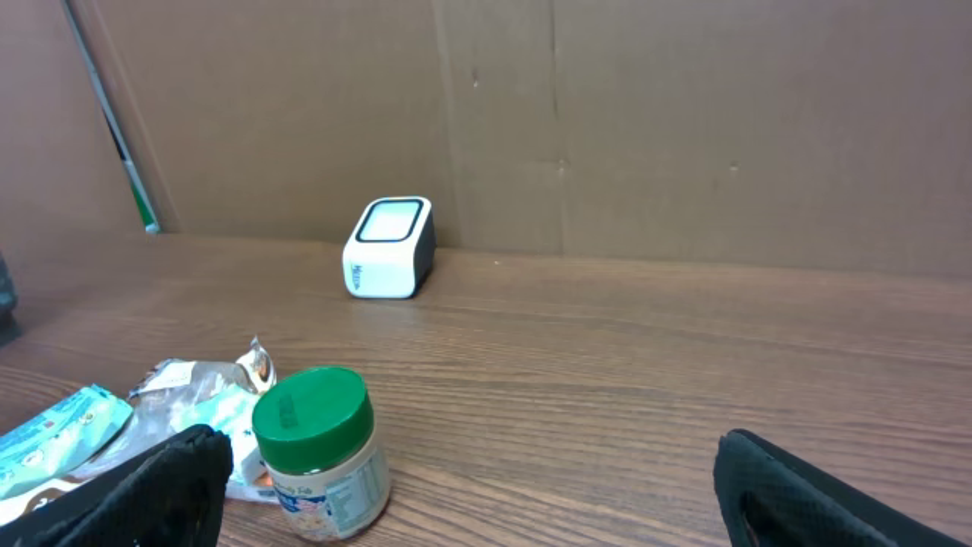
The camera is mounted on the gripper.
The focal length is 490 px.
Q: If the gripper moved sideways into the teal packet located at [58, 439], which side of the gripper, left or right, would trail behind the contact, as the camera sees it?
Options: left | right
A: right
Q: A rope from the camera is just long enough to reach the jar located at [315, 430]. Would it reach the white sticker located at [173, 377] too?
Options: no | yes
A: no
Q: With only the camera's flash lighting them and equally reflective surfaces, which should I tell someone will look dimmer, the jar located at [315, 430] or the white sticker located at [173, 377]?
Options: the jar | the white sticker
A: the white sticker
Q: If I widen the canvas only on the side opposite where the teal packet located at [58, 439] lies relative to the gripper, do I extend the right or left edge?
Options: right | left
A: right
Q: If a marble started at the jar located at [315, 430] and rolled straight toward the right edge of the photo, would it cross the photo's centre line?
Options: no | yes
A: yes
